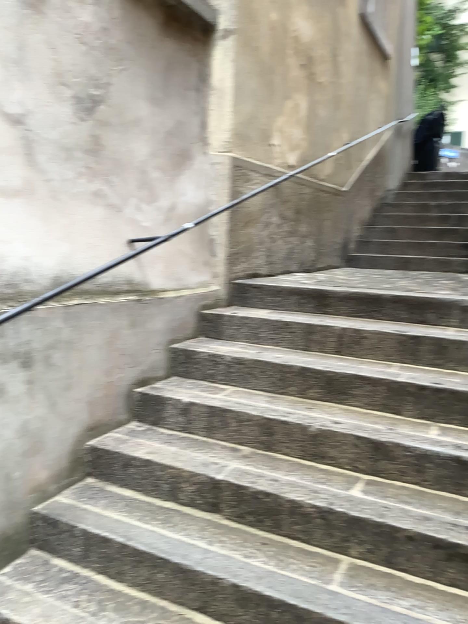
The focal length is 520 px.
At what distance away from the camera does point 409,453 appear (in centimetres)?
194

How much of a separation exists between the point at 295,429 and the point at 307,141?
10.1ft

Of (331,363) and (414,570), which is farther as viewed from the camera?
(331,363)

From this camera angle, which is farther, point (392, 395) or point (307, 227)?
point (307, 227)

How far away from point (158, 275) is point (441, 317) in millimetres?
1501

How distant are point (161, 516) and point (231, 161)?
7.20 feet

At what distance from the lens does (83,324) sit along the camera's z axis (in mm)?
2254

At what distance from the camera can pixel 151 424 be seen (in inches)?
95.3

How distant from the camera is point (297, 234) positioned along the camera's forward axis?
434 cm

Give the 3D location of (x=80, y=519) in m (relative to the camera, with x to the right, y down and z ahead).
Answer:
(-0.56, 0.79, 1.91)

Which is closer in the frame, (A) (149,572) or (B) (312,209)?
(A) (149,572)

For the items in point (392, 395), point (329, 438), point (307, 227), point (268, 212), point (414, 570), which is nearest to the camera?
point (414, 570)

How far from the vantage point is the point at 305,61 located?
4.25m

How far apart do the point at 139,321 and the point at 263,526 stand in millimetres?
1173

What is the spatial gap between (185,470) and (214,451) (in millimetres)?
200

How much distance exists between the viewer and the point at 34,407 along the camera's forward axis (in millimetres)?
2029

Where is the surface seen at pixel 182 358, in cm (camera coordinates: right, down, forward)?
(-26, 28, 269)

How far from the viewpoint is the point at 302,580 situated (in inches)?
63.4

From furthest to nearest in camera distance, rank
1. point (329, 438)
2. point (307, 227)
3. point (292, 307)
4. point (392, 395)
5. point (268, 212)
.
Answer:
point (307, 227) > point (268, 212) > point (292, 307) > point (392, 395) > point (329, 438)

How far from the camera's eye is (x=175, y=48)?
2.95 meters

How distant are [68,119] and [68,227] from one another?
1.56ft

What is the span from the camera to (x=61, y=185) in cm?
223

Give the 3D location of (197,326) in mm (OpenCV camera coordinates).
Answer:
(-204, 123, 2963)
